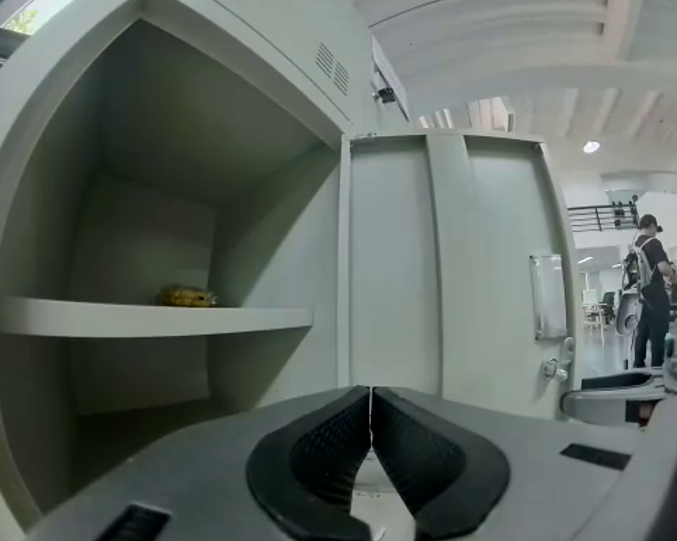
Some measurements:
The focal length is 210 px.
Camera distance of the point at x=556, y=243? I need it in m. Close to 0.158 metres.
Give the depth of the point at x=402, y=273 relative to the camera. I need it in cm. Estimated at 20.3 centimetres.
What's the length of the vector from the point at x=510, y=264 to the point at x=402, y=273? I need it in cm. Best guess: 11.6 centimetres.
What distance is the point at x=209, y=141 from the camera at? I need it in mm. That's 241 millimetres.
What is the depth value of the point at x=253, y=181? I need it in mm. Maybe 357 millimetres.
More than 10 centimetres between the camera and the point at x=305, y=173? Yes.
